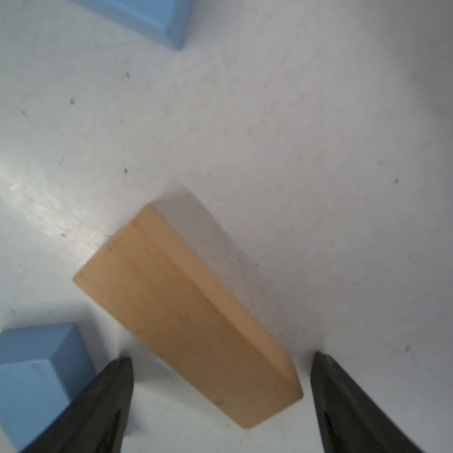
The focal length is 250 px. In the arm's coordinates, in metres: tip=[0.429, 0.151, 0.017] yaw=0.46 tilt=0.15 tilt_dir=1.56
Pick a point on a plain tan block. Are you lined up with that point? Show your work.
Plain tan block: at (242, 351)
Where the gripper would land: (226, 371)
Error right in the picture ≈ 0.003 m
Error up in the picture ≈ 0.022 m
Picture right, in the arm's axes = (cos(yaw), sin(yaw)) = (cos(0.46), sin(0.46)) = (0.896, 0.444)
Picture up, in the arm's axes = (-sin(yaw), cos(yaw)) = (-0.444, 0.896)
Move = error right × picture right + error up × picture up = 0.003 × (0.896, 0.444) + 0.022 × (-0.444, 0.896) = (-0.007, 0.021) m
New position = tip + move = (0.429, 0.151) + (-0.007, 0.021) = (0.422, 0.172) m
Distance to move = √((-0.007)² + 0.021²) = 0.022 m
Lined up (within 0.02 m)? 0.022 ≥ 0.02, so no
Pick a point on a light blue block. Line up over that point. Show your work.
Light blue block: at (30, 372)
Where the gripper would land: (226, 371)
Error right in the picture ≈ -0.059 m
Error up in the picture ≈ 0.016 m
Picture right, in the arm's axes = (cos(yaw), sin(yaw)) = (cos(0.46), sin(0.46)) = (0.896, 0.444)
Picture up, in the arm's axes = (-sin(yaw), cos(yaw)) = (-0.444, 0.896)
Move = error right × picture right + error up × picture up = -0.059 × (0.896, 0.444) + 0.016 × (-0.444, 0.896) = (-0.060, -0.012) m
New position = tip + move = (0.429, 0.151) + (-0.060, -0.012) = (0.369, 0.139) m
Distance to move = √((-0.060)² + (-0.012)²) = 0.061 m
Lined up before moving (within 0.02 m)? 0.061 ≥ 0.02, so no
